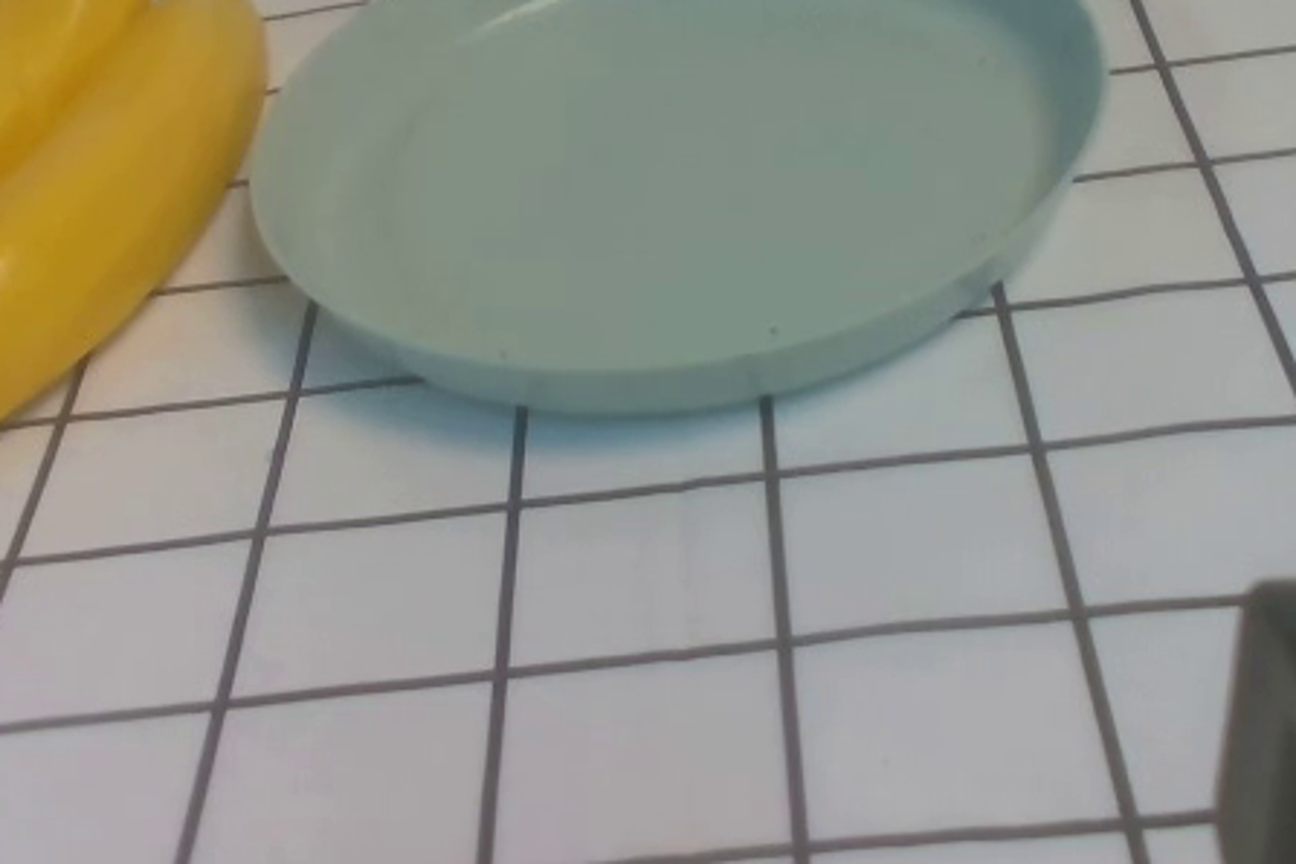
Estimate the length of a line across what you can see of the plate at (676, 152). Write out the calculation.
Real size: about 18.4 cm
Edges: (261, 228), (1102, 75)
Size in the image = sqrt((1102 - 261)^2 + (228 - 75)^2) = 855 px
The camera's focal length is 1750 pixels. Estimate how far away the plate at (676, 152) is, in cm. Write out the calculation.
Distance from the camera = focal length * real size / size in the image = 1750 * 18.4 / 855 = 37.7 cm
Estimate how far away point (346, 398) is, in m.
0.355
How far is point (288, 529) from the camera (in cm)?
32.9
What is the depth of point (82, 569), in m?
0.328
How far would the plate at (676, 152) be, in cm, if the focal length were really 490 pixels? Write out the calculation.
Distance from the camera = focal length * real size / size in the image = 490 * 18.4 / 855 = 10.5 cm
